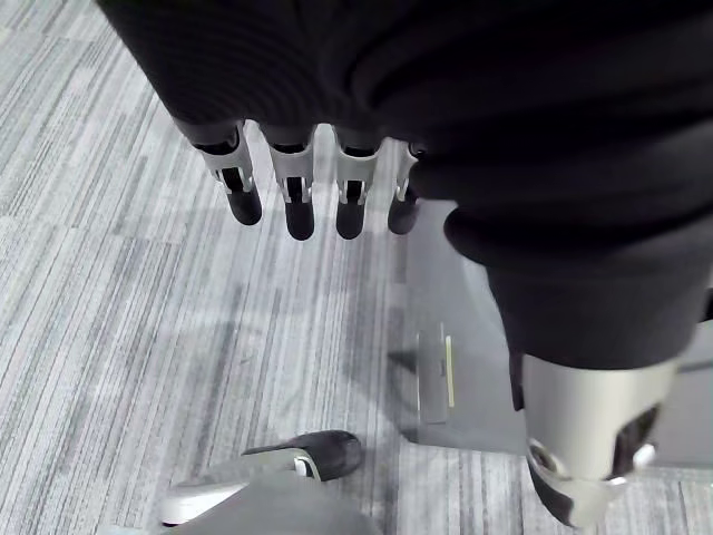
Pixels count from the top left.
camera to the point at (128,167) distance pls about 25.0 in
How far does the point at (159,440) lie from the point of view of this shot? about 19.2 in
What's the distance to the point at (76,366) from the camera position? about 20.0 in
